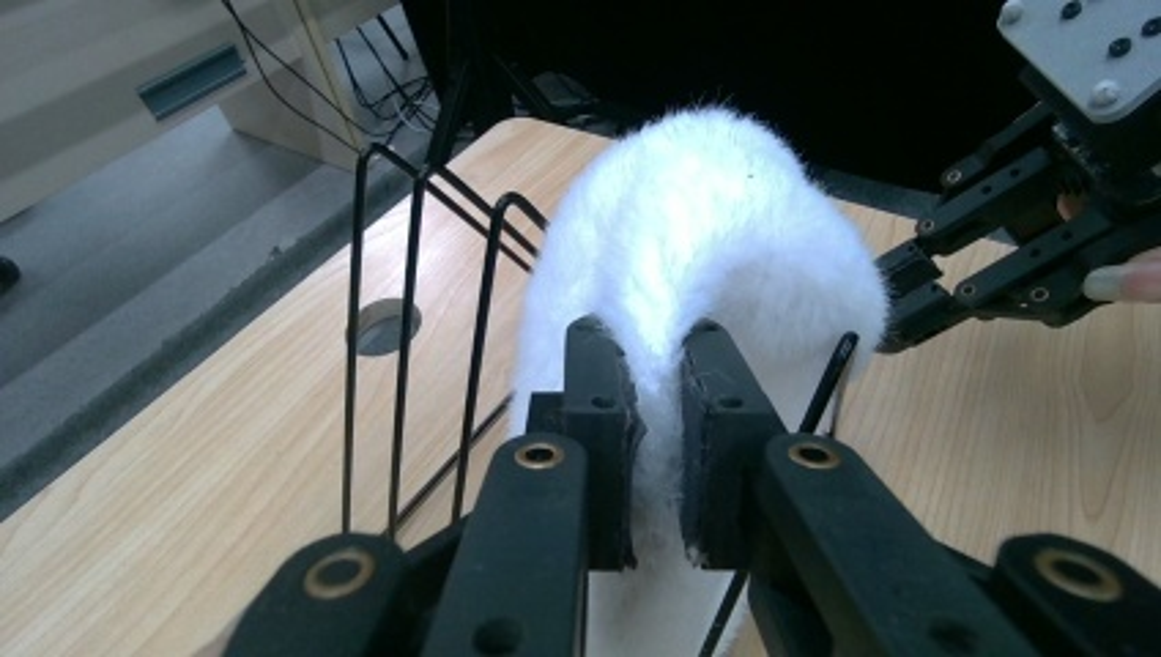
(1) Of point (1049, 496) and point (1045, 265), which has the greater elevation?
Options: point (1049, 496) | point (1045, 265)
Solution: point (1045, 265)
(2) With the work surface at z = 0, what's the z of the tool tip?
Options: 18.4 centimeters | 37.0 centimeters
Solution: 18.4 centimeters
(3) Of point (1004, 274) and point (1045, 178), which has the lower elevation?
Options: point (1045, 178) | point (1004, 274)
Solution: point (1004, 274)
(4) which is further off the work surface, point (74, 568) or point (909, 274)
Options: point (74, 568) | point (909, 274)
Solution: point (909, 274)
